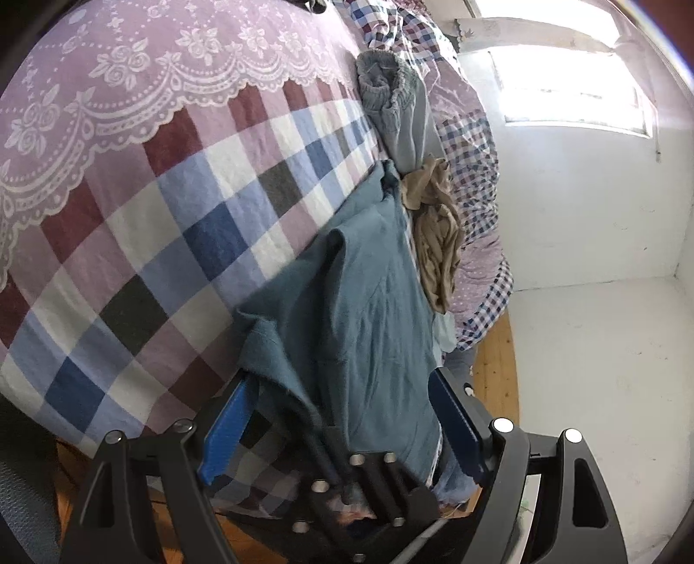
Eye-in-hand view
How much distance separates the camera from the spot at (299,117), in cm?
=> 13.7 cm
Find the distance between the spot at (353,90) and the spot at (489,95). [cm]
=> 117.1 cm
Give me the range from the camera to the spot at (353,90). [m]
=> 0.293 m
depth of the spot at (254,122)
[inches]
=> 4.2 in
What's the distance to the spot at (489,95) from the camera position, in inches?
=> 34.2 in
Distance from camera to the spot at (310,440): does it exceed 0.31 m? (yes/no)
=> no
